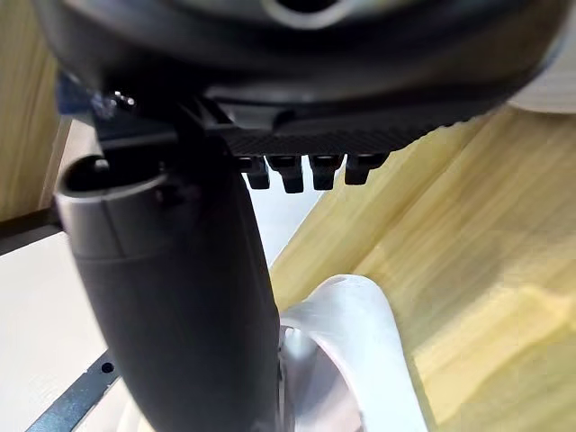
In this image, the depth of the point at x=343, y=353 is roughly 5.0 inches.
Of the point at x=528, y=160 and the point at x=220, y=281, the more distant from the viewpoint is the point at x=528, y=160.
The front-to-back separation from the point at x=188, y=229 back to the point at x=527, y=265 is 2.6 inches.
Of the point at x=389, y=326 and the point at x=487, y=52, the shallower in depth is the point at x=487, y=52.
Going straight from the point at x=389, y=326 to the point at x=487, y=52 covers 5.6 inches.
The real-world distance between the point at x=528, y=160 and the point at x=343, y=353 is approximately 5.7 inches.
